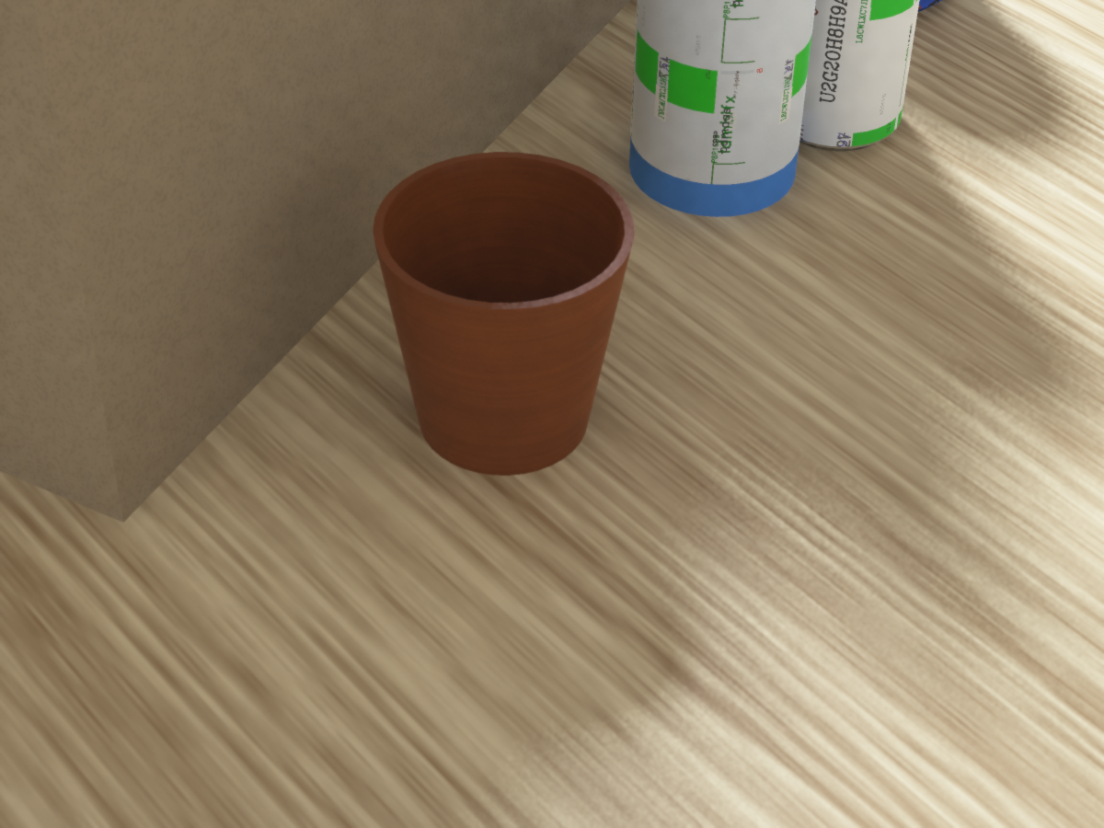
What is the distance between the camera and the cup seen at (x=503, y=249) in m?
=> 0.689m
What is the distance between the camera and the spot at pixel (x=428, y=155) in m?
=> 0.768m
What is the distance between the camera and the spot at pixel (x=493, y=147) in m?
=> 0.813m
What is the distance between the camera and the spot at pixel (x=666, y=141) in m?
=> 0.767m
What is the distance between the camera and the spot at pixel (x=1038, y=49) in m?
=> 0.874m
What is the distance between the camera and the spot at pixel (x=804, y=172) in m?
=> 0.804m
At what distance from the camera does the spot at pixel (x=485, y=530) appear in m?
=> 0.656m
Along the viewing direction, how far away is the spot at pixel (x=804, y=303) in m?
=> 0.744m
